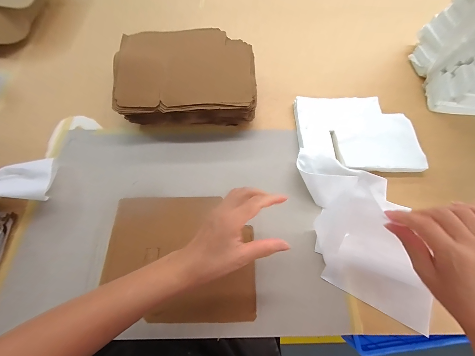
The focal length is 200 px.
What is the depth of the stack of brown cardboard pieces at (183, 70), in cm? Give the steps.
Edges: (113, 77), (255, 77)
Physical span: about 30.6 cm
Span in the image = 255 - 113 = 142 px
Distance from the camera = focal length * physical span / span in the image = 200 * 30.6 / 142 = 43.1 cm
